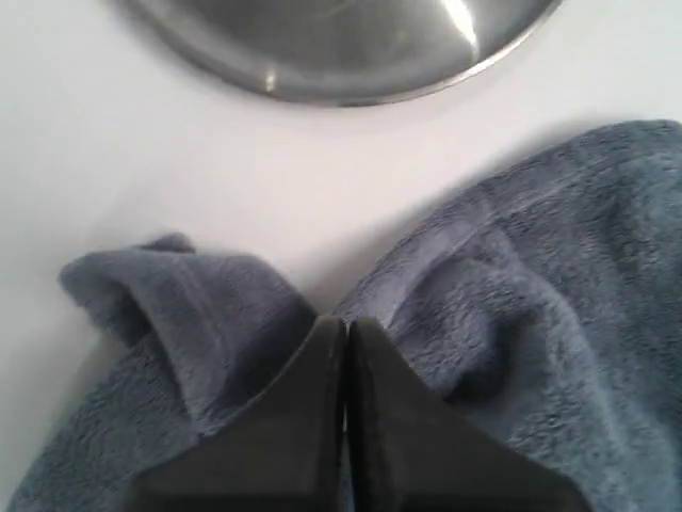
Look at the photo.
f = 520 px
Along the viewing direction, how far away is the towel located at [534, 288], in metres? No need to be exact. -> 0.21m or so.
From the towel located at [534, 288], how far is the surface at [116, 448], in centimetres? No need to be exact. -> 17cm
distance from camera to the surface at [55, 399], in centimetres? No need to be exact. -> Around 26cm.
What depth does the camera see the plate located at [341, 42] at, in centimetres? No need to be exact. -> 26cm or so.
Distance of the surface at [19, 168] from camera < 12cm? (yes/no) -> No
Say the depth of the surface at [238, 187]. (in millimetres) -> That's 261mm.
